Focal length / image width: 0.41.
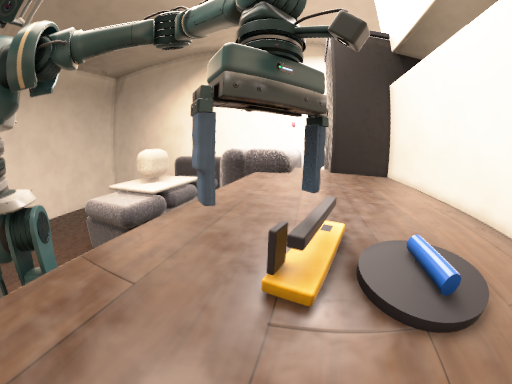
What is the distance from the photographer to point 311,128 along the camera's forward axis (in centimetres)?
21.5

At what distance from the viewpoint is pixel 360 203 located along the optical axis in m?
0.516

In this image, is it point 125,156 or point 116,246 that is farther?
point 125,156

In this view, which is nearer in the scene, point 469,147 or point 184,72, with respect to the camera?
point 469,147

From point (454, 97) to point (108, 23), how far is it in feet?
10.494

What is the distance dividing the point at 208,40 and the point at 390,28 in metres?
2.567

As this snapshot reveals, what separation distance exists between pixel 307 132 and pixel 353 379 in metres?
0.231

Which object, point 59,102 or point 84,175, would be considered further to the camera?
point 84,175

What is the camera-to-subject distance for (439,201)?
54.3 centimetres

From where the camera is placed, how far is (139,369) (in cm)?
8.7

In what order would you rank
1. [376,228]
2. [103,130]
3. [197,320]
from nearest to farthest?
[197,320] < [376,228] < [103,130]

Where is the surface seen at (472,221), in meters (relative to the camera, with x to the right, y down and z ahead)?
(0.568, 0.077, 0.334)

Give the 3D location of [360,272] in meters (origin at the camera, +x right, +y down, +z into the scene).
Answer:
(0.111, 0.085, 0.192)

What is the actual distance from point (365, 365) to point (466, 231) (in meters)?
0.428

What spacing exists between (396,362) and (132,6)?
9.383 ft

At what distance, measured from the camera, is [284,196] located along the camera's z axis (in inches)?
22.77

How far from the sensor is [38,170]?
2.107m

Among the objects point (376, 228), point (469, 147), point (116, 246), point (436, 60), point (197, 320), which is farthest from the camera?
point (436, 60)

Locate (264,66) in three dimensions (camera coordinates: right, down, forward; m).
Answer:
(0.007, -0.101, 0.148)

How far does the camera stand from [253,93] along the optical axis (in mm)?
150

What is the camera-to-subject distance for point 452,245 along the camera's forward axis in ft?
0.789

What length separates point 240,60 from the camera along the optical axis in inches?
5.41

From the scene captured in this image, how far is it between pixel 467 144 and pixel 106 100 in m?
5.146
